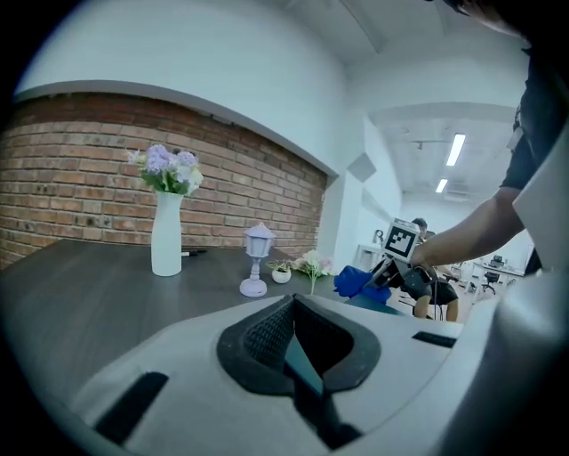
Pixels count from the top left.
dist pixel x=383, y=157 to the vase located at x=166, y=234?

Approximately 308.7 centimeters

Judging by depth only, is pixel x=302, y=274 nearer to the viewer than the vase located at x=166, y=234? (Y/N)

N

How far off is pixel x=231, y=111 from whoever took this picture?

Approximately 48.4 centimeters

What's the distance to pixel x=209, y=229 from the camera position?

Approximately 63.4 centimeters

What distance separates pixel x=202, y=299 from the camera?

Approximately 26.2 centimeters

